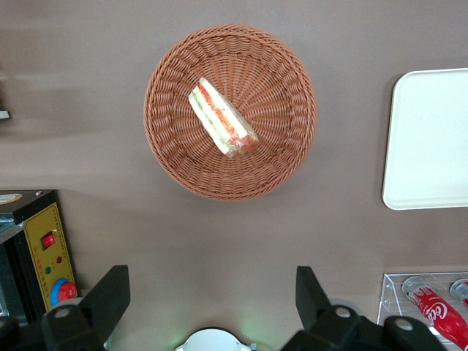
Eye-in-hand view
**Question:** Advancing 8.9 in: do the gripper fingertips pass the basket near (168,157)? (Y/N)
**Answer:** N

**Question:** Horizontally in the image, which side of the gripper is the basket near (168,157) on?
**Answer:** left

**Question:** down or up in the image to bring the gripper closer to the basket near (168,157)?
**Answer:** up

